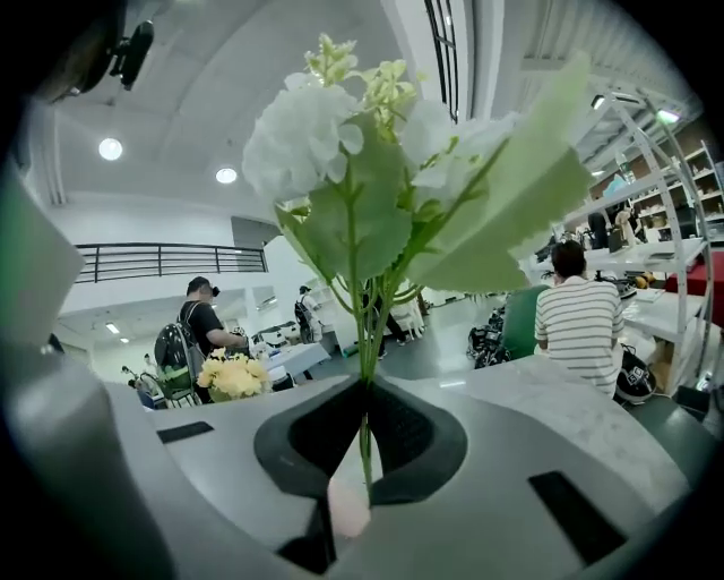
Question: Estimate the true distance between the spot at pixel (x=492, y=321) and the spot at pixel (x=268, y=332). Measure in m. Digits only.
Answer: 4.35

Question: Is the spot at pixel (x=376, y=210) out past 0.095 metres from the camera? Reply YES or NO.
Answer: NO

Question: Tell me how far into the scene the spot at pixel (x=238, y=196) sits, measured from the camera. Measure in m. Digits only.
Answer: 4.10

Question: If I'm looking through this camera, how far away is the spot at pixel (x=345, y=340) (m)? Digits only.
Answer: 3.66

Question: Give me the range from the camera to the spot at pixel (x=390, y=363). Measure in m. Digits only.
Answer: 2.45

